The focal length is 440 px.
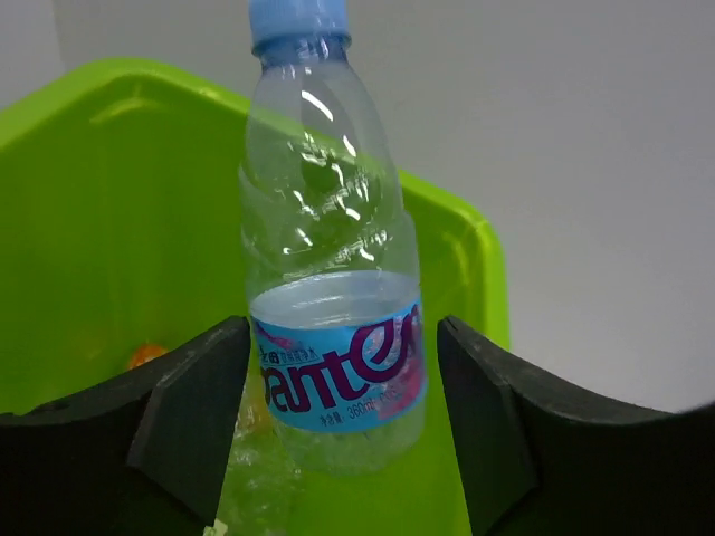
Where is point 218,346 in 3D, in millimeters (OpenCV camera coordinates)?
(-38, 19, 117)

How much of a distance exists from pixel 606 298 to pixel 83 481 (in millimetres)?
610

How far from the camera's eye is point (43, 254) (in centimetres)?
26.6

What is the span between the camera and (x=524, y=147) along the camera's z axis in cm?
42.9

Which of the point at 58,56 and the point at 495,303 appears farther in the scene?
the point at 58,56

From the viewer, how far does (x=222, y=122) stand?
0.943 feet

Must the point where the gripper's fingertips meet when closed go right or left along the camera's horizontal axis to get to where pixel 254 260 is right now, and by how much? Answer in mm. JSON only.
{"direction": "left", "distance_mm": 29}

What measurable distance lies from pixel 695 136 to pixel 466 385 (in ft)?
1.379

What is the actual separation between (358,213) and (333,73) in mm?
44

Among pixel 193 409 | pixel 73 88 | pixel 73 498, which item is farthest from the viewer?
pixel 73 88

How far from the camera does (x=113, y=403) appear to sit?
75 millimetres

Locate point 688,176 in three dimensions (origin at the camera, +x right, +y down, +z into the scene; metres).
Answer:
(0.317, -0.094, 0.417)

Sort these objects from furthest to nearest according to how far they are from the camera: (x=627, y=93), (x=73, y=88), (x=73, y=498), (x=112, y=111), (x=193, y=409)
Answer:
1. (x=627, y=93)
2. (x=112, y=111)
3. (x=73, y=88)
4. (x=193, y=409)
5. (x=73, y=498)

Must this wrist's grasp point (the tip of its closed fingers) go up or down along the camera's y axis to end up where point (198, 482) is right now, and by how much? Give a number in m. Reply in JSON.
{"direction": "down", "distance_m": 0.033}

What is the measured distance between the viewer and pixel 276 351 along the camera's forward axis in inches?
5.46

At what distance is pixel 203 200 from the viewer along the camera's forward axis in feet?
1.092

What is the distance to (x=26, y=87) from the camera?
0.418 m

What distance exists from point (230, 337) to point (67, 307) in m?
0.259

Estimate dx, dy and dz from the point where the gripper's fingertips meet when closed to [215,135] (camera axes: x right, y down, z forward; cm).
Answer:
(-9.3, -11.0, 14.5)

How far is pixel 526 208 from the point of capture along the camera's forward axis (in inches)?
18.88

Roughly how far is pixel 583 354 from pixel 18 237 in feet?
2.249

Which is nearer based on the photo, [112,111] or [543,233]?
[112,111]

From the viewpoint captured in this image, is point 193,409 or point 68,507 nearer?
point 68,507

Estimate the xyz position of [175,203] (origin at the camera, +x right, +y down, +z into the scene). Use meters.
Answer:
(-0.144, -0.055, 0.339)

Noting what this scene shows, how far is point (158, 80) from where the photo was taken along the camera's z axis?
272 mm

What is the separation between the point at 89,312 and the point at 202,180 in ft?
0.483

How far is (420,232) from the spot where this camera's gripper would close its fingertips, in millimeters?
184
